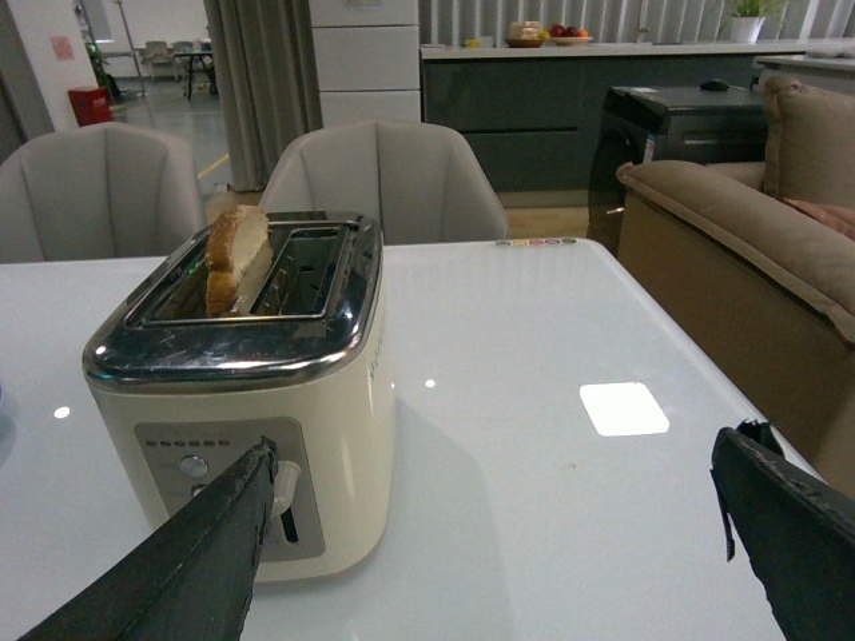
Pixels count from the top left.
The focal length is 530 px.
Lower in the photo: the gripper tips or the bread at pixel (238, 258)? the gripper tips
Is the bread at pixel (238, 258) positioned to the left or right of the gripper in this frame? left
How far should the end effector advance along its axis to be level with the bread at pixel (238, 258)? 232 millimetres
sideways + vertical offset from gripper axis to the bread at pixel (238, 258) left 128 millimetres / down 59 millimetres
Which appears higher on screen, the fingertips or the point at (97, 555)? the fingertips
